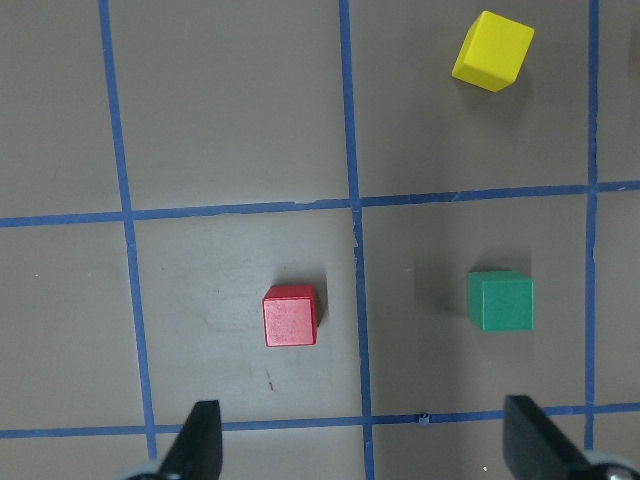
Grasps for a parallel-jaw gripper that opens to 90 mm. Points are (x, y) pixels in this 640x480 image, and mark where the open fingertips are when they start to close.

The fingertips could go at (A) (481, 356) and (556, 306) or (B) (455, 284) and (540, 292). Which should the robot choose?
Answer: B

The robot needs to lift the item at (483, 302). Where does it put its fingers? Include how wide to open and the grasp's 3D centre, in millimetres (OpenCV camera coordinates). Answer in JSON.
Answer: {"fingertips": [[459, 322], [537, 275]], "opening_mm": 89, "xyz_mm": [169, 60, 466]}

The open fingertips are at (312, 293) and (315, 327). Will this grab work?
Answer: No

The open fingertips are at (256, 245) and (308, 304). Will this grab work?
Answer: No

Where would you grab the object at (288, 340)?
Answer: [[257, 313], [326, 311]]

